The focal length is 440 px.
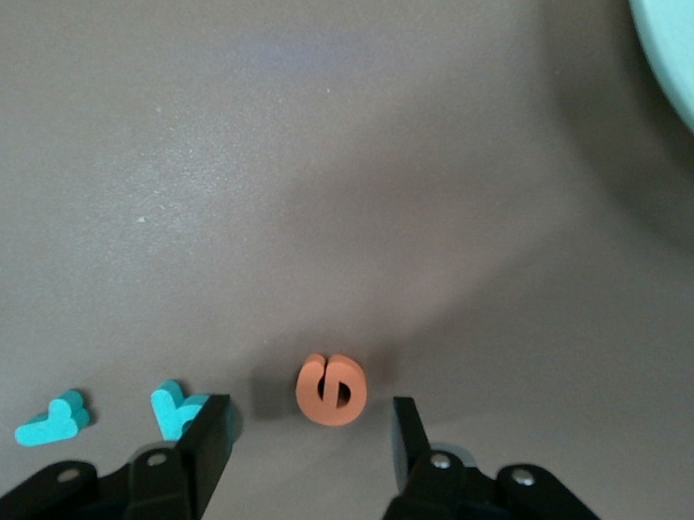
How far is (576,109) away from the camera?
0.470 feet

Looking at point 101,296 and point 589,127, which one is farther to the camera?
point 101,296

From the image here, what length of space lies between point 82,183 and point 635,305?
20.1 cm

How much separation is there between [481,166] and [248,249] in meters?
0.09

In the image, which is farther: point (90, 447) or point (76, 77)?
point (90, 447)

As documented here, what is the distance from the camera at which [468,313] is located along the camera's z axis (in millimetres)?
159

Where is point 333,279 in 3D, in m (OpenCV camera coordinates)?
(-0.005, 0.007, 0.159)

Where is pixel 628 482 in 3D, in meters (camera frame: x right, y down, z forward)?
(0.107, 0.085, 0.168)

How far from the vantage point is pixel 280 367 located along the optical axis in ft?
0.55

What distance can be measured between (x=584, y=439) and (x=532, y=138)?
113 mm

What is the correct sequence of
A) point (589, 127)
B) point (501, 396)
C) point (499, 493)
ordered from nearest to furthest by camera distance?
point (499, 493)
point (589, 127)
point (501, 396)

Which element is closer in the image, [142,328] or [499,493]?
[499,493]

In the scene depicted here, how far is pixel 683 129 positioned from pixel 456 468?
5.05 inches

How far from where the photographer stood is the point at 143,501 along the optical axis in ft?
0.31

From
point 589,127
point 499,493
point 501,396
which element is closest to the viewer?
point 499,493

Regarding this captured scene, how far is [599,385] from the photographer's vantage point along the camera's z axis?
0.16 meters

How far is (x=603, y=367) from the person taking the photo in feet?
0.53

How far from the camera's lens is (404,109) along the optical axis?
0.15 meters

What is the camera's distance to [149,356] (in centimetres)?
16.8

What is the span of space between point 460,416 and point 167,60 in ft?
0.54

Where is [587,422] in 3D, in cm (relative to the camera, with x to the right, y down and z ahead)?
(8.9, 6.1, 16.4)

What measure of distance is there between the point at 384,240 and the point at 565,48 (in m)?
0.08

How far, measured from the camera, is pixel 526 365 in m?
0.16
